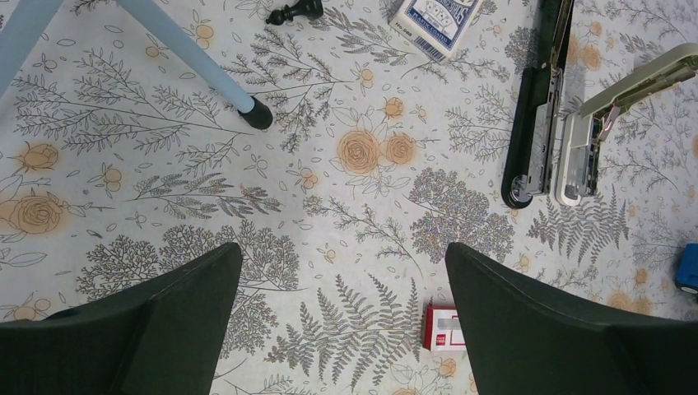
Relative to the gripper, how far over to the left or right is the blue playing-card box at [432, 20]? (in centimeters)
Right by 7.7 centimeters.

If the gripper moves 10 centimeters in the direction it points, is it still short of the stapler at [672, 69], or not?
Yes.

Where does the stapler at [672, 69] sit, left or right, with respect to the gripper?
Right.

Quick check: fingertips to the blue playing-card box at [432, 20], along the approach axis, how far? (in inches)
10.0 inches.

